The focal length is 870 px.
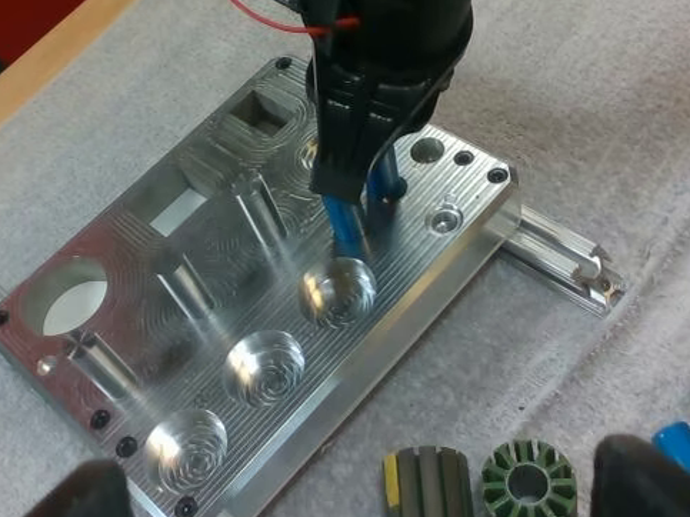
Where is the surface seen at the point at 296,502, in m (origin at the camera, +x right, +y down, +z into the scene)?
(-0.023, 0.116, 0.417)

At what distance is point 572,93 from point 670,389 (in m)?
0.195

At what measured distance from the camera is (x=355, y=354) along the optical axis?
0.397m

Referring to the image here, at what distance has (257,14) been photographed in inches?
24.63

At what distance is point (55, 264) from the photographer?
463mm

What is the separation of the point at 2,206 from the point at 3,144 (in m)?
0.057

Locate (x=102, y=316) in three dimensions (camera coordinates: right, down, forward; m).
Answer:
(-0.122, 0.029, 0.436)

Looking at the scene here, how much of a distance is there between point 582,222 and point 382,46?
202 mm

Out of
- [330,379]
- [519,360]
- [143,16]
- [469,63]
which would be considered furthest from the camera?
[143,16]

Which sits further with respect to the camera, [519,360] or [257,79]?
[257,79]

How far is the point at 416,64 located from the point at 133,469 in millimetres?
214

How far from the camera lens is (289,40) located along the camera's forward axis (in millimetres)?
603

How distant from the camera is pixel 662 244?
453 mm

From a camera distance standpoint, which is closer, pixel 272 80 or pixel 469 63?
pixel 272 80

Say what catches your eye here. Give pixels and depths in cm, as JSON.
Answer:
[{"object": "round pockets", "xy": [336, 293], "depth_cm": 41.4}, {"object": "blue cylinder", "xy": [349, 223], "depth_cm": 41.7}]

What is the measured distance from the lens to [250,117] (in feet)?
1.641

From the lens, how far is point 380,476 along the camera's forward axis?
0.415 meters

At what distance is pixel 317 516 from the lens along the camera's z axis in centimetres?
41.1
